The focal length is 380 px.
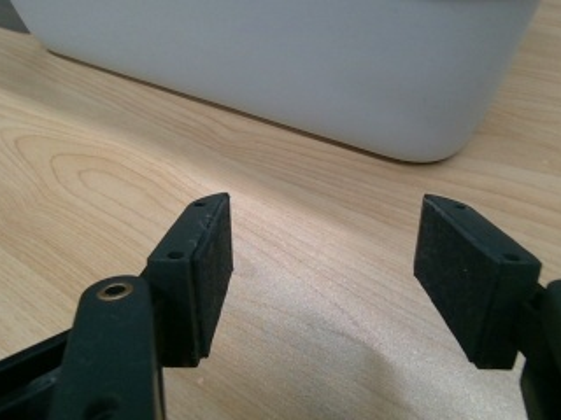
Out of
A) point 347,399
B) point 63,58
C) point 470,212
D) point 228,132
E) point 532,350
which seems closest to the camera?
point 532,350

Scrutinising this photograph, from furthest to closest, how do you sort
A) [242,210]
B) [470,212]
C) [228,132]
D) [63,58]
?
[63,58]
[228,132]
[242,210]
[470,212]

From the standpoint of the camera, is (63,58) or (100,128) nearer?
(100,128)

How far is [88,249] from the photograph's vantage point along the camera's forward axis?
6.12 inches

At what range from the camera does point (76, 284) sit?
145mm

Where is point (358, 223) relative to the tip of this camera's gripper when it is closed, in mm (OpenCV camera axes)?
(20, -1, 45)

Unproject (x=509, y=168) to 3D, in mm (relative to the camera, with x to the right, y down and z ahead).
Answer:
(107, -19, 174)

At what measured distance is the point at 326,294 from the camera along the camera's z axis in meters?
0.137

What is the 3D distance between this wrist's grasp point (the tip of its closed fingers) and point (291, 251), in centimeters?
4.0

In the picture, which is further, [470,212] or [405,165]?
[405,165]

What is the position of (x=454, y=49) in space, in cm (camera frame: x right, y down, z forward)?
(6.1, -5.6, 13.1)

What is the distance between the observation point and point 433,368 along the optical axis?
0.389 ft

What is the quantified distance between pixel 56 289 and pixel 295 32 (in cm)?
13.6

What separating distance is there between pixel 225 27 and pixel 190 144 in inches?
2.31

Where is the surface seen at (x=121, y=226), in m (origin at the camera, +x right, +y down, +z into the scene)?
(-0.067, 0.007, 0.163)

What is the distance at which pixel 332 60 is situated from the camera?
0.510 ft

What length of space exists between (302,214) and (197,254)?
9.3cm

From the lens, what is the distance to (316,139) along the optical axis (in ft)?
0.635

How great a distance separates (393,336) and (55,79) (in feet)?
0.816

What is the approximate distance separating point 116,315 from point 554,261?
0.153 m

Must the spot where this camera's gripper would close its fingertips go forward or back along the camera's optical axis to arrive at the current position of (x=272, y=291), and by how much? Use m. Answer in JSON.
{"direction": "forward", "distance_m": 0.027}

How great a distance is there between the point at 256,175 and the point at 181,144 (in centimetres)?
4.7

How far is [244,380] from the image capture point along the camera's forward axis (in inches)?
4.71

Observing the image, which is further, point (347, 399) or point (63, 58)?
point (63, 58)

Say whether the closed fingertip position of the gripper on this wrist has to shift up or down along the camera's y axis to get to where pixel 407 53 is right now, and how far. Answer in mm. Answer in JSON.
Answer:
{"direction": "up", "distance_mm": 64}

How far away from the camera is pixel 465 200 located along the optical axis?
6.39 inches

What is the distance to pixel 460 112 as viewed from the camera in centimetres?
15.1
